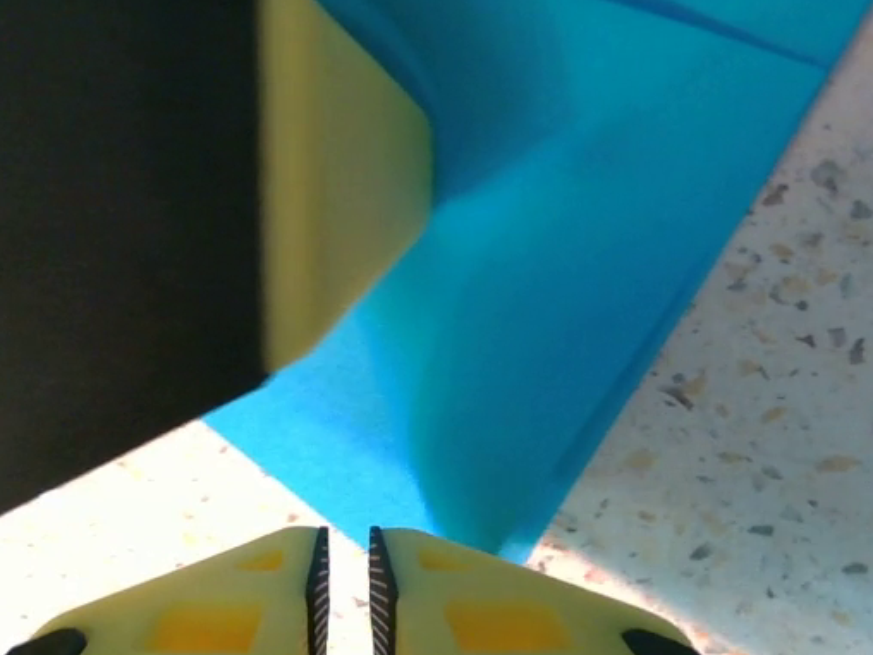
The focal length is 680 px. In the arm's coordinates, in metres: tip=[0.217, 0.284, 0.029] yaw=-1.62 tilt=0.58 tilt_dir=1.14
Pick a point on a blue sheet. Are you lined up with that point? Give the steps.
Blue sheet: pixel (617, 57)
Going straight down, the gripper lands at: (416, 491)
Gap right in the picture: about 0.026 m
Gap up in the picture: about 0.065 m
Picture right, in the arm's axes = (cos(yaw), sin(yaw)) = (cos(-1.62), sin(-1.62)) = (-0.049, -0.999)
Picture up, in the arm's axes = (-sin(yaw), cos(yaw)) = (0.999, -0.049)
Move = gap right * picture right + gap up * picture up = 0.026 * (-0.049, -0.999) + 0.065 * (0.999, -0.049) = (0.064, -0.029) m
Target = tip + move = (0.217, 0.284) + (0.064, -0.029) = (0.281, 0.255) m
Distance to move = sqrt(0.064^2 + (-0.029)^2) = 0.070 m
Lined up (within 0.02 m)? 0.070 >= 0.02, so no
